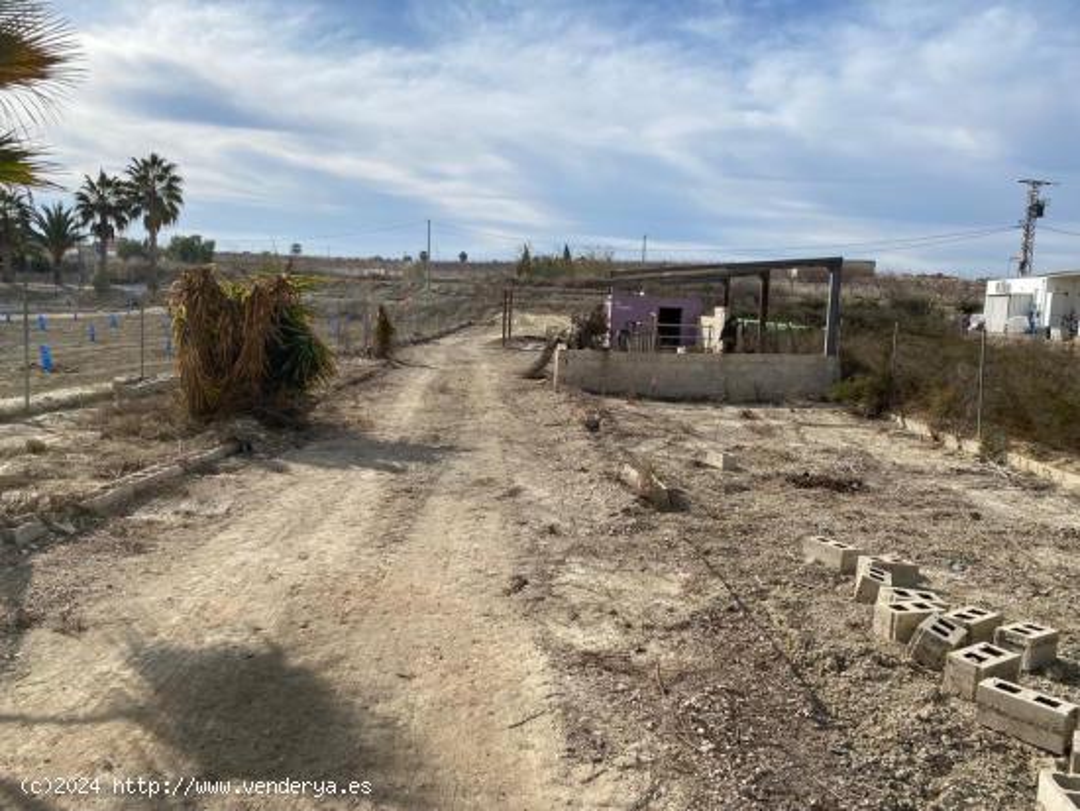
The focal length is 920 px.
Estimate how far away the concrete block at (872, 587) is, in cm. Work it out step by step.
Endpoints: (854, 584), (892, 584)
Real size ≈ 28.9 cm
Size in the image = 892 - 854 = 38 px
Depth = focal length · real size / size in the image = 920 · 28.9 / 38 = 699.7 cm
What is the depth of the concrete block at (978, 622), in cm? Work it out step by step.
Endpoints: (951, 620), (1002, 614)
Real size ≈ 32.8 cm
Size in the image = √((1002 - 951)² + (620 - 614)²) = 51 px
Depth = focal length · real size / size in the image = 920 · 32.8 / 51 = 591.7 cm
